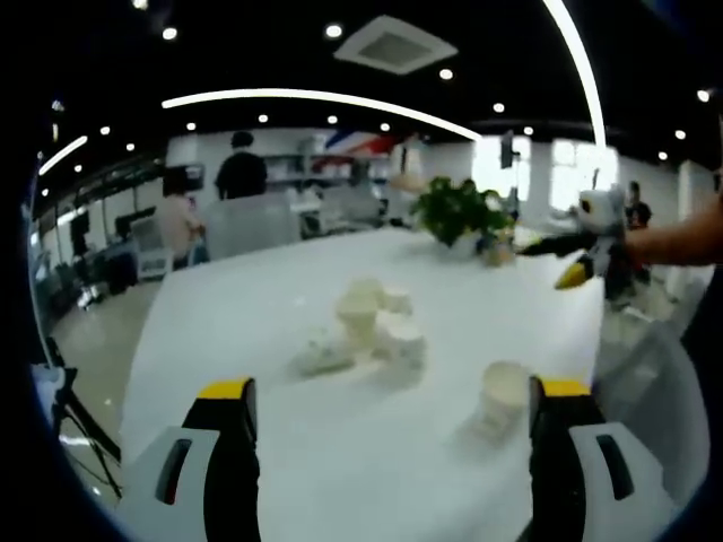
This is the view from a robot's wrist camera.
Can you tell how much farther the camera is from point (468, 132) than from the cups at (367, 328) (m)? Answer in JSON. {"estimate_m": 4.47}
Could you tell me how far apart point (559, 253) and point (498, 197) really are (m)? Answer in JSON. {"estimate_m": 0.54}
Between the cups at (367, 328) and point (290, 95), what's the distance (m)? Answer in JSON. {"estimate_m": 3.84}
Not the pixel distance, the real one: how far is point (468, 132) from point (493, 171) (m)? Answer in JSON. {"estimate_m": 1.13}
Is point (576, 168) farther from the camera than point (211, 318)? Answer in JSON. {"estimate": true}
